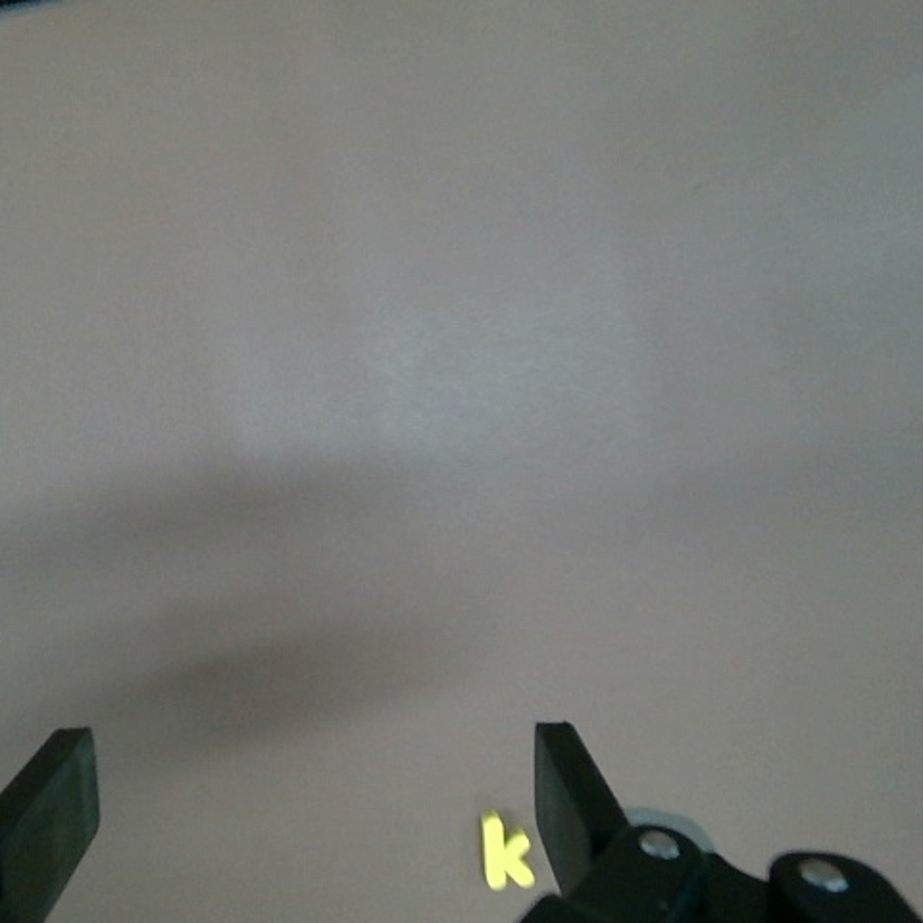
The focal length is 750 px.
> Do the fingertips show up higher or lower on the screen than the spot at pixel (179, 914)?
Higher.
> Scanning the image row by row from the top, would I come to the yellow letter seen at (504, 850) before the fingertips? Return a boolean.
False.
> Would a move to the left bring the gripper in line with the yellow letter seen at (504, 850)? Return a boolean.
False
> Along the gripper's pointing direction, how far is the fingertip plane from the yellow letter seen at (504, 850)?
15.6cm.
